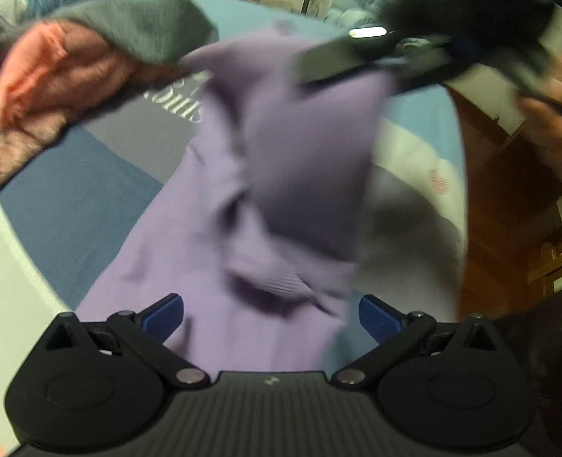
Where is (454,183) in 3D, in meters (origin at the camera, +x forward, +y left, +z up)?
(0.321, -0.247, 0.064)

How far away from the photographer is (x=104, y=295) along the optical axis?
0.597 feet

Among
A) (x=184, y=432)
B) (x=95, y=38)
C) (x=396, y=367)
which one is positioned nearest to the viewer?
(x=184, y=432)

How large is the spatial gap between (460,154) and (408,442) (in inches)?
17.98

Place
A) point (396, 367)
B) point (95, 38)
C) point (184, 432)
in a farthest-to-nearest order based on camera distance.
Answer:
point (95, 38), point (396, 367), point (184, 432)

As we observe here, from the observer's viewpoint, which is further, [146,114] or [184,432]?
[146,114]

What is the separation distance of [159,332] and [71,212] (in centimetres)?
20.2

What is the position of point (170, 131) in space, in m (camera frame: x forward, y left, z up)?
(0.267, 0.122, 0.109)

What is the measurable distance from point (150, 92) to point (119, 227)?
19.6 cm

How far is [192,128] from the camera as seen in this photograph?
272mm

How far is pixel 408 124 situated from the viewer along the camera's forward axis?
14.17 inches

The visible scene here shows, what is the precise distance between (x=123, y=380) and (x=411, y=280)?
0.251m

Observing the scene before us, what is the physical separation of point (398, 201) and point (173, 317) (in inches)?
10.00

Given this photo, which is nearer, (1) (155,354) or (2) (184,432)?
(2) (184,432)

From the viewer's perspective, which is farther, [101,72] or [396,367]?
[101,72]

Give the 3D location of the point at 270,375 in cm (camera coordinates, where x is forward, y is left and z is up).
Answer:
(6.0, 0.2, -3.7)

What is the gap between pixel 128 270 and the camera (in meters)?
0.192

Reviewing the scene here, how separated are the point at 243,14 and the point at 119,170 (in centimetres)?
62.3

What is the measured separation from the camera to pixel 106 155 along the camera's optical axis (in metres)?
0.241

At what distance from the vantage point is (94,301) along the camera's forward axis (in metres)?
0.179

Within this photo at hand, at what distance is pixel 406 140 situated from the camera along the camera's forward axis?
33.7cm

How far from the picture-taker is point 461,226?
0.287m

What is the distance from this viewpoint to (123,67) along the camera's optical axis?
0.755 ft
